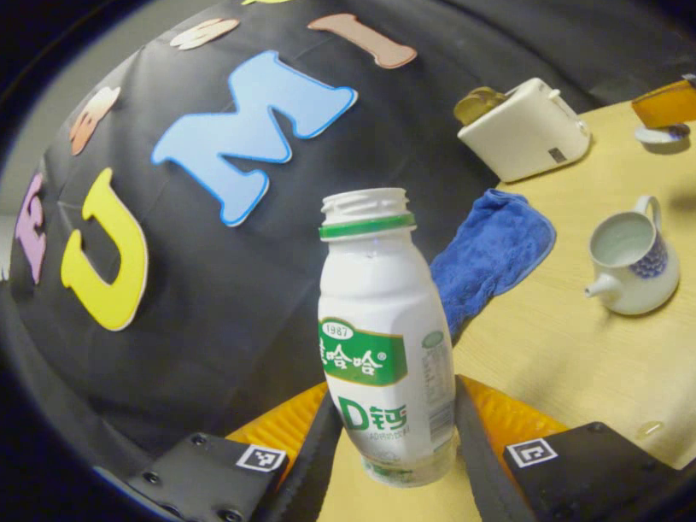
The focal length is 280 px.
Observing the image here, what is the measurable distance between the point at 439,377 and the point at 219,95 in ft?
2.354

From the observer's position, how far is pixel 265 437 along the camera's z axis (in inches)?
3.22

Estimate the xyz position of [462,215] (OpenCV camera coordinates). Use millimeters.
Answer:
(242, -111, 531)

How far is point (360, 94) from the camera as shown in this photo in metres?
0.502

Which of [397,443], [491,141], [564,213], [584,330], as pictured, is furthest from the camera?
[491,141]

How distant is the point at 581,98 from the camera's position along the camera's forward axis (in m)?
0.400

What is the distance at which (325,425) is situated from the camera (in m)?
0.097

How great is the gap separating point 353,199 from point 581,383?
24.4 centimetres

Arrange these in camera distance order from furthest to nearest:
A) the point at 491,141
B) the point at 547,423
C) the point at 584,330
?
the point at 491,141 → the point at 584,330 → the point at 547,423

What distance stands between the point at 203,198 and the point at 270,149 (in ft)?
0.601

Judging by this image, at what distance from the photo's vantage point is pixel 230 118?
0.481 meters

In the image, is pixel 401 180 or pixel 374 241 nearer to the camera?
pixel 374 241

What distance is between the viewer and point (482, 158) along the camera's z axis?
48.7cm

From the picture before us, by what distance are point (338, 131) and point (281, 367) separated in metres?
0.580

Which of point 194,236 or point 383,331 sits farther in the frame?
point 194,236

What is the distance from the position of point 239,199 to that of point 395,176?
0.322 meters

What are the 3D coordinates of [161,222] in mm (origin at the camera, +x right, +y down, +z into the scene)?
(-429, -96, 501)

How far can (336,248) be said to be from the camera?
0.335ft

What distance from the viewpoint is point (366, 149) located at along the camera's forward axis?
0.513m

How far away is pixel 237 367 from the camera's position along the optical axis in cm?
53.0

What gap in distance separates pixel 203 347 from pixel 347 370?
56.5 centimetres

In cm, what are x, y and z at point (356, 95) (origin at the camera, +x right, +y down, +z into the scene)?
(0.3, -42.0, 49.8)

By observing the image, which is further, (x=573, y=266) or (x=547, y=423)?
(x=573, y=266)
